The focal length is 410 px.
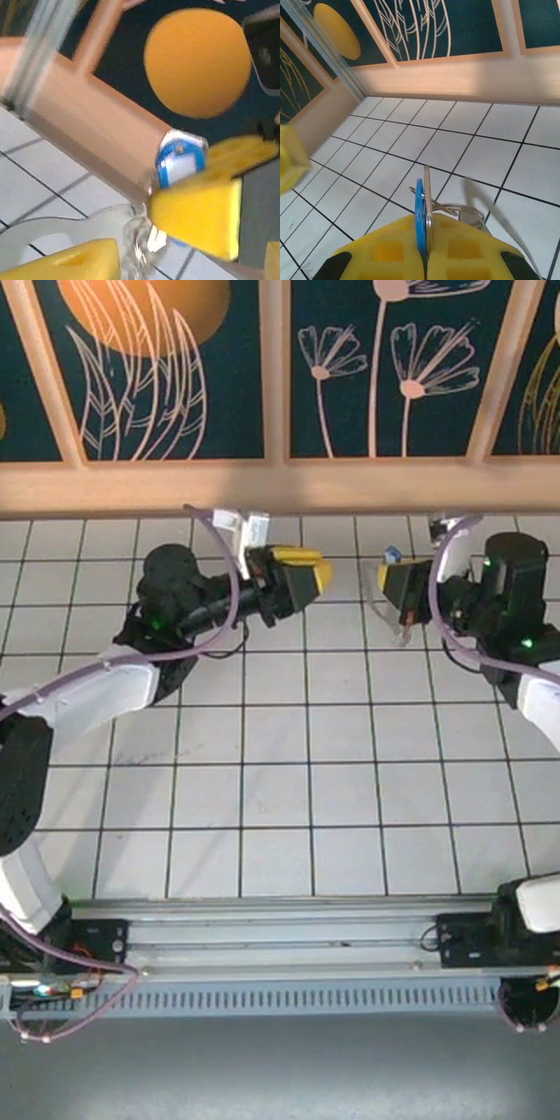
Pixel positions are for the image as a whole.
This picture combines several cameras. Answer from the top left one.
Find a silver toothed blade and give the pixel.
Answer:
(131, 275)

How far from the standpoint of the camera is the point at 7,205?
53.8 cm

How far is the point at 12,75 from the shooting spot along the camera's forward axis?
0.757 m

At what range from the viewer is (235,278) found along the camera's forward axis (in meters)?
0.624

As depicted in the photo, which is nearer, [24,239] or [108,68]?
[24,239]

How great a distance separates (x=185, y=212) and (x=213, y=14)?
518mm

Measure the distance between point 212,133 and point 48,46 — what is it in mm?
324

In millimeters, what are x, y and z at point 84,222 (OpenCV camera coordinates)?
(-73, 110, 575)

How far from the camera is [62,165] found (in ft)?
2.173

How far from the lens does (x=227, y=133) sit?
0.668 meters

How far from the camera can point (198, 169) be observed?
182 millimetres

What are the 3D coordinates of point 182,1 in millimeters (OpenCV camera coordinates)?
(67, -220, 640)

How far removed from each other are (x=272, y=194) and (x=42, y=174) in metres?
0.495

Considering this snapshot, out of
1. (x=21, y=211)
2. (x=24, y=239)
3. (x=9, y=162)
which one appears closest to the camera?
(x=24, y=239)

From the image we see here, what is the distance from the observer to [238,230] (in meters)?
0.166

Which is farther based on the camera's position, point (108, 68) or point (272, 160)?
point (108, 68)

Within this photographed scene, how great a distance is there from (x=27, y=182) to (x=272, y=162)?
47.5 centimetres

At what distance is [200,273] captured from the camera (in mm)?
595
